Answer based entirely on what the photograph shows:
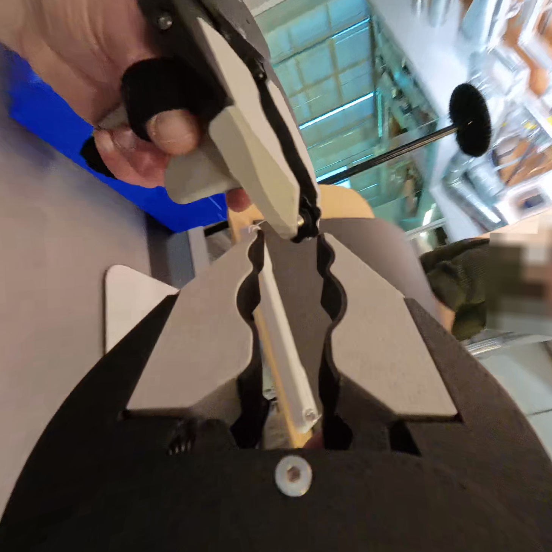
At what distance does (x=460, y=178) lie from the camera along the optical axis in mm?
3402

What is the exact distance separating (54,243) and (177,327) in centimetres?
29.7

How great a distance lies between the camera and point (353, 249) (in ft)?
1.35

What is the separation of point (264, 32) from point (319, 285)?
17.829 ft

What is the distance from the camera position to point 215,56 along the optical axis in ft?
0.38

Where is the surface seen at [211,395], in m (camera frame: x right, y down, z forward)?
(-0.013, 0.026, 0.067)

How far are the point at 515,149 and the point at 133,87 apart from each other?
493.8cm

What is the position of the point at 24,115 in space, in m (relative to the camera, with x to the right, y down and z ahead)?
(-0.246, -0.159, 0.310)

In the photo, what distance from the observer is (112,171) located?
0.19m

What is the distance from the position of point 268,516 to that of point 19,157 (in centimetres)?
38.9

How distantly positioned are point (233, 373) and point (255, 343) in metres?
0.01

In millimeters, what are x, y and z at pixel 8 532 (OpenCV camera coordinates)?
(-40, 39, 50)

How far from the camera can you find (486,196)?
10.489 feet

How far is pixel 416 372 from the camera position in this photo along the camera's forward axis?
0.07 meters

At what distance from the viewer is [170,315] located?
3.49 inches

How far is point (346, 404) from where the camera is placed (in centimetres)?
7.2

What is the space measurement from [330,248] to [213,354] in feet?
0.21

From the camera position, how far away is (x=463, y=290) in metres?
1.07
